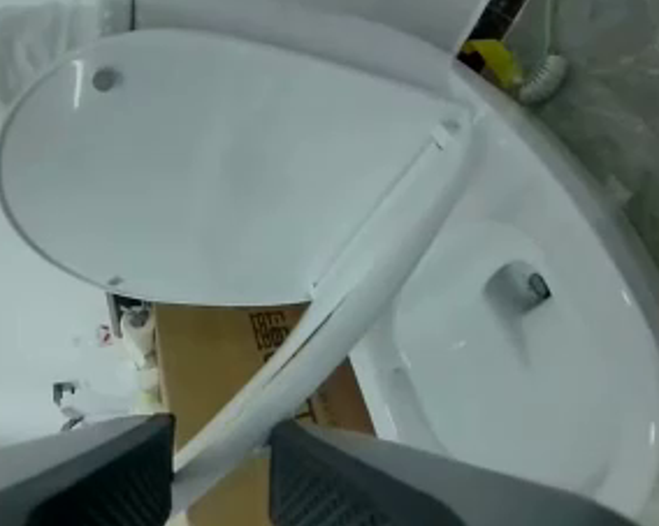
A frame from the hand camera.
Question: What depth would a depth sensor at the camera report for the spot at (439, 8), in centimetres? Roughly is fine.
Answer: 55 cm

Question: What depth would a depth sensor at the camera report for the spot at (22, 123), in centimetres? Roughly is fine.
Answer: 18 cm

Question: What depth would a depth sensor at the camera report for the spot at (351, 177), in centimetres? Roughly is fine.
Answer: 35 cm

Question: What depth would a depth sensor at the camera report for the spot at (307, 205), in centimetres? Roughly is fine.
Answer: 36 cm

Question: What depth would a depth sensor at the camera report for the spot at (128, 309), in centimetres? Roughly is fine.
Answer: 69 cm

Question: What depth would a depth sensor at the camera report for the spot at (75, 33), in centimetres? Roughly is fine.
Answer: 17 cm

Question: Tell me how far into the scene the spot at (17, 276) sits, measured from the camera. Report lengths in centimetres. Roughly is fine.
Answer: 65 cm

Question: what is distance between the spot at (307, 205) and the spot at (351, 177)
Report lengths in centimetres. Roughly is fine.
Answer: 5 cm

